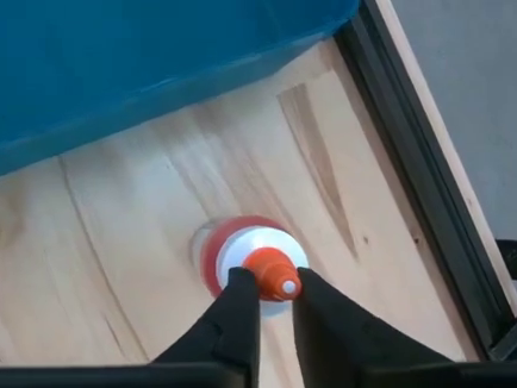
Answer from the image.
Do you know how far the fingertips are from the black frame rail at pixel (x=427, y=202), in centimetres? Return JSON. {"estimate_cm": 15.9}
